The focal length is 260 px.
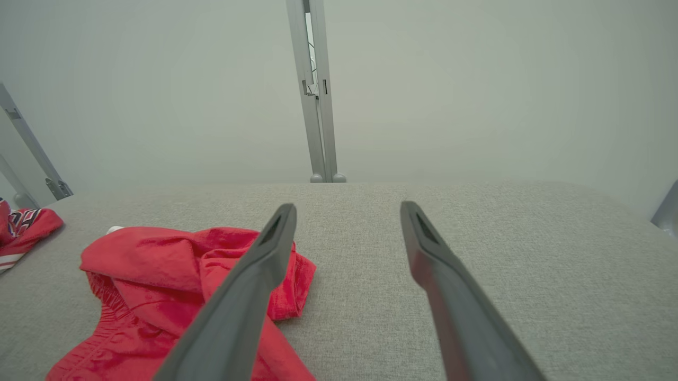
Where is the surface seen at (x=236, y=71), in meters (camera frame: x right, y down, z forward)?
(-0.259, -0.299, 0.653)

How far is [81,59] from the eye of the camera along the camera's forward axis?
0.681 m

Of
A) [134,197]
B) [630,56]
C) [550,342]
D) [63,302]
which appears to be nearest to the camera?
[550,342]

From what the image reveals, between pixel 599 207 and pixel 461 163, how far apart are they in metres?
0.361

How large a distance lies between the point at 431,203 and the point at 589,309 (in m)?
0.200

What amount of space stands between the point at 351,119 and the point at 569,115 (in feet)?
1.698

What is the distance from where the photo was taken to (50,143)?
2.761ft

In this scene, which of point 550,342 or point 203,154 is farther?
point 203,154

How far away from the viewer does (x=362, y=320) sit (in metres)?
0.229

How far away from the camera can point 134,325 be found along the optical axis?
0.213 m

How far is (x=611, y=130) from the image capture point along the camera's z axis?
0.609 meters

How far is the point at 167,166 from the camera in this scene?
0.828 m

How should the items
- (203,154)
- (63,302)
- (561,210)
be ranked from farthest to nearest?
(203,154) → (561,210) → (63,302)

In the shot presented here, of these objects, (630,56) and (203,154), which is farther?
(203,154)

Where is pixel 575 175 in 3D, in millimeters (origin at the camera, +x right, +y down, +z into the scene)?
(622, -37, 677)

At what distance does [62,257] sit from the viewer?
0.329 m

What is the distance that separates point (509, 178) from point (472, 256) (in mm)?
534

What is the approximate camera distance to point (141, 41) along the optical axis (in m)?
0.642

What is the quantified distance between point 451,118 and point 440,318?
662mm

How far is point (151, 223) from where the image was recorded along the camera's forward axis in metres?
0.380

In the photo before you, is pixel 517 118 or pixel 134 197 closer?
pixel 134 197

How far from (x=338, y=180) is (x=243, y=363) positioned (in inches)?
28.07

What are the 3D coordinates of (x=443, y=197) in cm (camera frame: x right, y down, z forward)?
(15.6, 1.1, 39.7)
